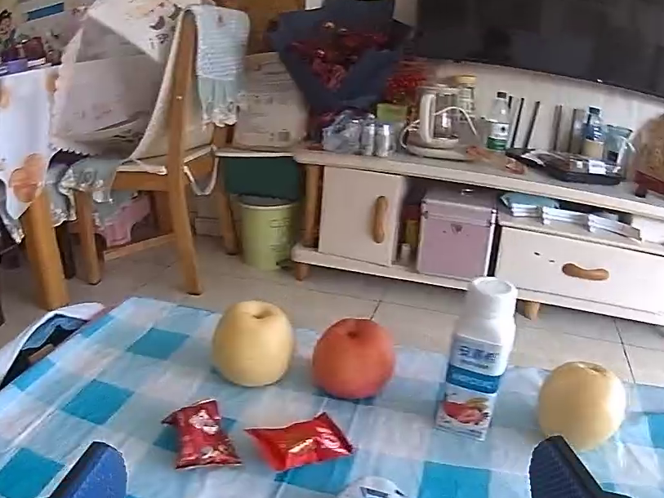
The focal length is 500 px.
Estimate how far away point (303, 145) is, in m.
1.539
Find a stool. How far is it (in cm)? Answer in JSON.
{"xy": [34, 338], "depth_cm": 50.4}
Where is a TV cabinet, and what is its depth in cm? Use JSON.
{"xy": [557, 247], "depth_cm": 134.8}
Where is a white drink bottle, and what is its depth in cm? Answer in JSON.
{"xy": [481, 359], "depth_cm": 38.2}
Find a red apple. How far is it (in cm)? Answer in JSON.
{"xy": [351, 359], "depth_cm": 43.9}
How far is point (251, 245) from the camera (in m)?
1.749
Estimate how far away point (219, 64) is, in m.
1.345
